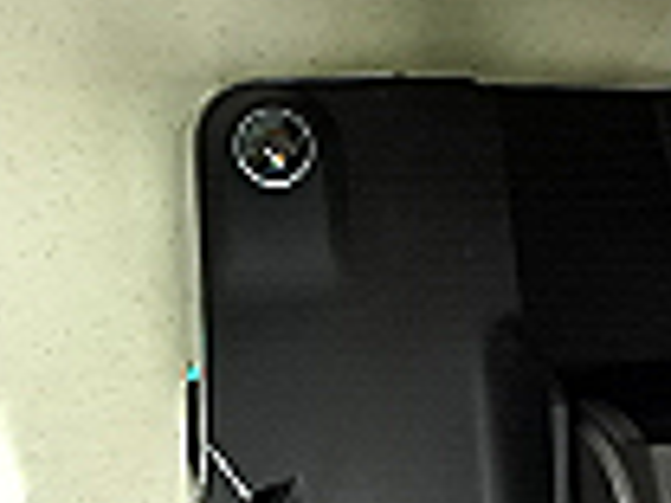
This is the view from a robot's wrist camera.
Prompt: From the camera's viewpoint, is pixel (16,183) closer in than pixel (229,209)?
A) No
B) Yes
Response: A)

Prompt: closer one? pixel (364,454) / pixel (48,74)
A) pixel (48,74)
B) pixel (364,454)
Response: B)

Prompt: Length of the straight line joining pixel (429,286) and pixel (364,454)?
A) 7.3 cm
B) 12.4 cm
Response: B)

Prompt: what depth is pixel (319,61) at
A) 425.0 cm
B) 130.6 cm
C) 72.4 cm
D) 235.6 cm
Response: C)

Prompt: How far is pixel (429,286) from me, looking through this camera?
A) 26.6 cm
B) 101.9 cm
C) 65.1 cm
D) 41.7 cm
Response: D)

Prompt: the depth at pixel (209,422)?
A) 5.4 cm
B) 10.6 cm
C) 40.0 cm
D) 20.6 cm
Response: C)

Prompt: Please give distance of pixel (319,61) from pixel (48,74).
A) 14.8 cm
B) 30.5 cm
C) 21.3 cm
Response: B)

